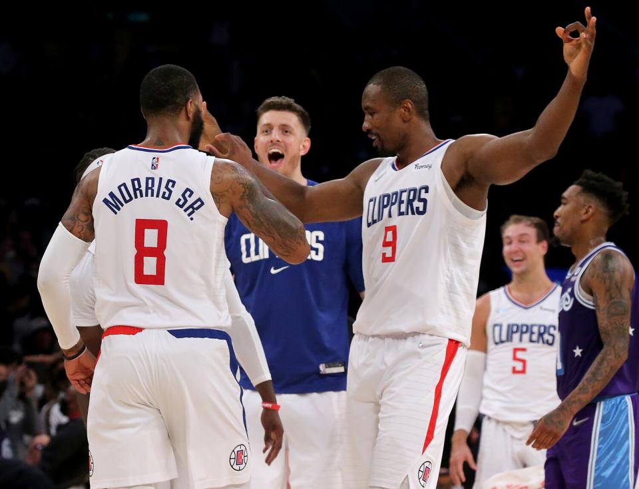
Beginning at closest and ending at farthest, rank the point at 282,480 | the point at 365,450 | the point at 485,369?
the point at 365,450 < the point at 282,480 < the point at 485,369

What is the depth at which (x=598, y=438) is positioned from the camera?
32.6 ft

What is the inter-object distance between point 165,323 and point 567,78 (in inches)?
76.1

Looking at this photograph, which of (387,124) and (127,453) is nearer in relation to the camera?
(127,453)

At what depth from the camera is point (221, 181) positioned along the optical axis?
24.1 ft

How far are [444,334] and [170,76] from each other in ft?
5.48

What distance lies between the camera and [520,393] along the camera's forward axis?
13992 mm

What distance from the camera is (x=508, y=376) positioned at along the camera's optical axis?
46.4 feet

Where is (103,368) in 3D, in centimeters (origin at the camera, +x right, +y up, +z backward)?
(-85, -49, -721)

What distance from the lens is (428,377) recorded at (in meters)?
7.98

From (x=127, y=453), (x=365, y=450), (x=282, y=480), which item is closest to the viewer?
(x=127, y=453)

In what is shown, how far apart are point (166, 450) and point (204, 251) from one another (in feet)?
2.62

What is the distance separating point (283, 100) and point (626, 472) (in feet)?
10.4

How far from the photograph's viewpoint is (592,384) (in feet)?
31.6

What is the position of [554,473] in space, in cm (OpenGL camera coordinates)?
(132, -129, -1038)

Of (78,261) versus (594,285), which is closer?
(78,261)

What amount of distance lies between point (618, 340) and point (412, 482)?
2354mm

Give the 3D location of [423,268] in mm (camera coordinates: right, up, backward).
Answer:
(466, -107, -8234)

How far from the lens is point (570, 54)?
7.46m

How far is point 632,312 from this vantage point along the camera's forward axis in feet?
33.9

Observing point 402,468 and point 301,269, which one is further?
point 301,269

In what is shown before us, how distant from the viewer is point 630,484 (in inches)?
390

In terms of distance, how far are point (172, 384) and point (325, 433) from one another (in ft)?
10.4
